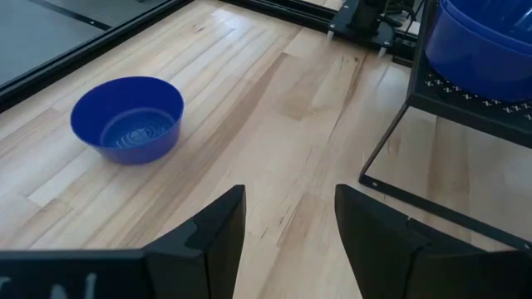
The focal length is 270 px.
Q1. The blue bowl @ <126, 115> closer than 530 mm to the fingertips?
A1. yes

